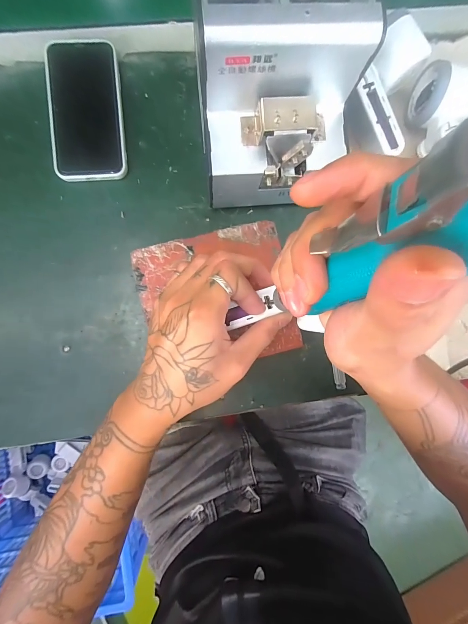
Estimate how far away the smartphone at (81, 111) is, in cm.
31.7
